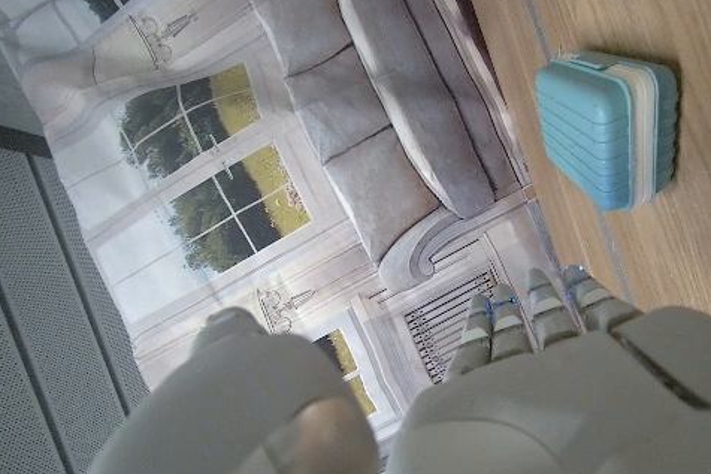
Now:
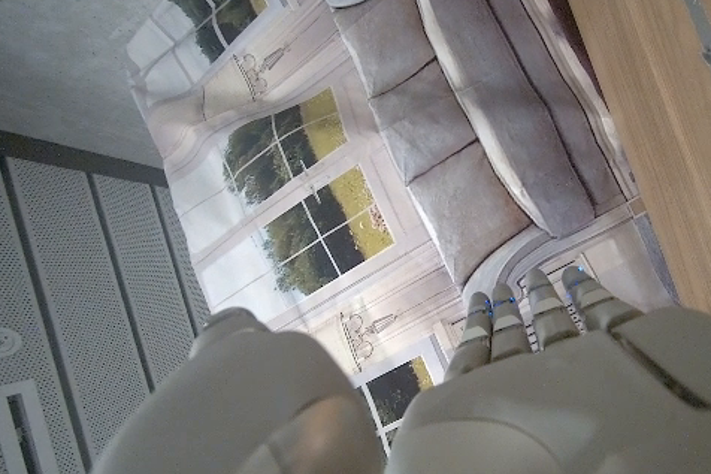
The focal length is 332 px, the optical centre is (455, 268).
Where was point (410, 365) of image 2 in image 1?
[328, 338]
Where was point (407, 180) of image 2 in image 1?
[323, 160]
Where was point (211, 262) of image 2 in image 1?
[107, 238]
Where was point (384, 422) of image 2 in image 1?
hidden
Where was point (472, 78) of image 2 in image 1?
[387, 66]
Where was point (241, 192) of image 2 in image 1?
[142, 164]
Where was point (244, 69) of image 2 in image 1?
[143, 33]
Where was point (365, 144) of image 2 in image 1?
[279, 122]
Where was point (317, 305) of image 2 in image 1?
[231, 283]
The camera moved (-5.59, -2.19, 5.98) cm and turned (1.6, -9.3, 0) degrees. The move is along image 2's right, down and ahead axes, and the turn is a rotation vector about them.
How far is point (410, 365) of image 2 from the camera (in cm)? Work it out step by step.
In image 1: (328, 338)
Lens distortion: small, but non-square pixels can throw off triangulation
Depth by eye: about 62.4 cm
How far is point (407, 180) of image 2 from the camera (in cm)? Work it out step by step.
In image 1: (323, 160)
Lens distortion: small, but non-square pixels can throw off triangulation
Depth by eye: about 60.3 cm
